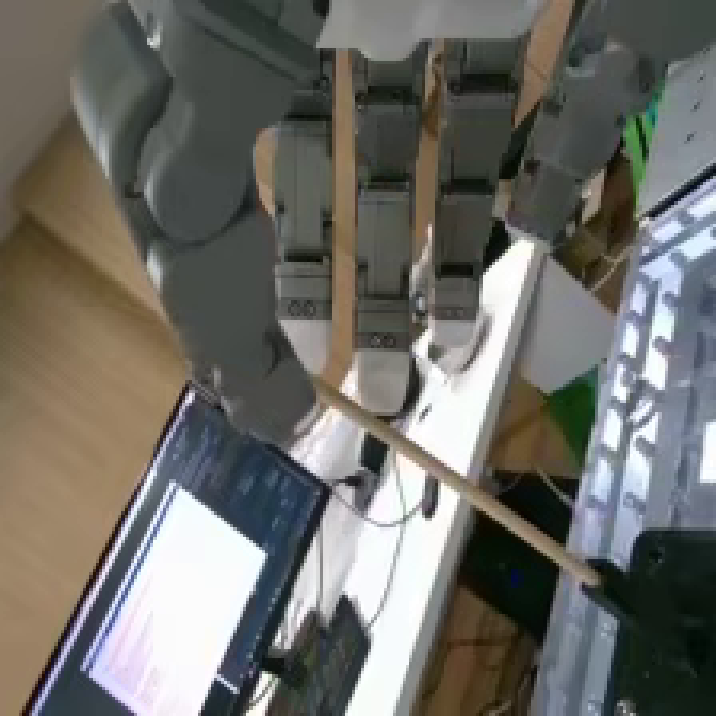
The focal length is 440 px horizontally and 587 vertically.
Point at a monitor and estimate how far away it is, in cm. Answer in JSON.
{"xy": [183, 602], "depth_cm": 78.0}
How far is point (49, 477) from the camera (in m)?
2.231
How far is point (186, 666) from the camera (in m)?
0.761
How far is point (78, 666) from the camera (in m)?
0.748
